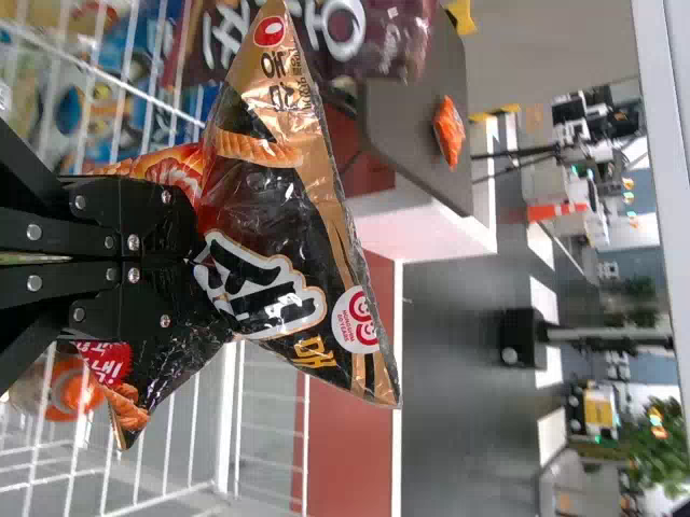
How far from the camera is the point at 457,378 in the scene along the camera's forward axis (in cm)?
317.2

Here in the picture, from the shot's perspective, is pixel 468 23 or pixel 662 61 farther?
pixel 468 23

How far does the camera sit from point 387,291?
248.5 centimetres

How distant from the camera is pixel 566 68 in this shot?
6.221 feet

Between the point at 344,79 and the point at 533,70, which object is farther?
the point at 533,70

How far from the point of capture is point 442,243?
6.910ft

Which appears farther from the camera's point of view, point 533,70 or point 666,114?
point 533,70

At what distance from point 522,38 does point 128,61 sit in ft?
5.78

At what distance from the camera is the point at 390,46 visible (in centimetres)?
31.2

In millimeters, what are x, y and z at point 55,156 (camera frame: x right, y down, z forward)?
(-295, -100, 422)

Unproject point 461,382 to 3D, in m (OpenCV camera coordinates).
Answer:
(0.855, 0.972, 3.233)

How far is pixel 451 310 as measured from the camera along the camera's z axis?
3178 mm

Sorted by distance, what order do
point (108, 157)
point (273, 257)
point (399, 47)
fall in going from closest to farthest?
point (273, 257)
point (399, 47)
point (108, 157)

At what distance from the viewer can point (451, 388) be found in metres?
3.08

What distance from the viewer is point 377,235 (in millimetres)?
2045

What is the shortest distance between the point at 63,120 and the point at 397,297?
7.260ft

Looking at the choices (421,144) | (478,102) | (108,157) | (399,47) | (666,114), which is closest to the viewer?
(666,114)

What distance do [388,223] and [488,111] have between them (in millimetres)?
939

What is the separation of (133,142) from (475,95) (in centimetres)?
205.1

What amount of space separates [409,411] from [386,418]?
0.38 metres

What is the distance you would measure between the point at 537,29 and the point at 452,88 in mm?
610

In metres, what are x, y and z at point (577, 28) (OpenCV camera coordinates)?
(0.908, -0.912, 1.680)

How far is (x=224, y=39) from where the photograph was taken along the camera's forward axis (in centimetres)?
35.3
